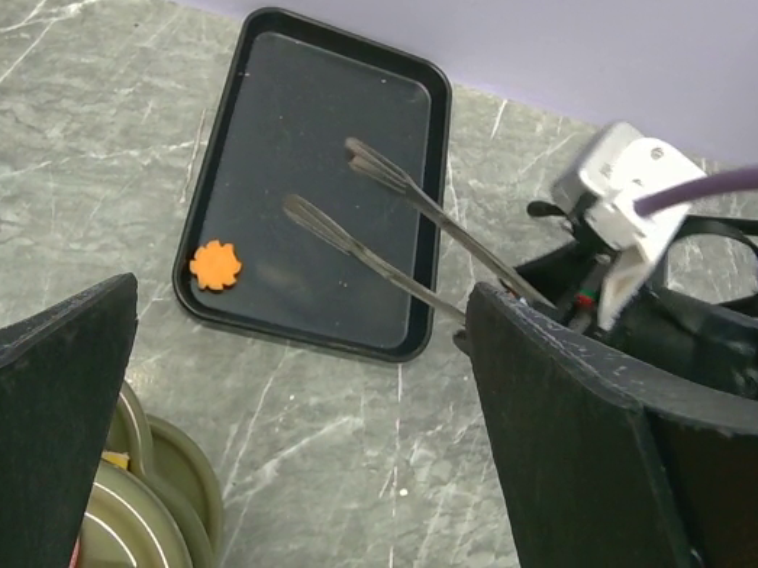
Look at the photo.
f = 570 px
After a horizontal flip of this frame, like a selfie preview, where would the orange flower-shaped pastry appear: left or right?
right
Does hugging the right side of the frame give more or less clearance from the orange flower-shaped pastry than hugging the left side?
more
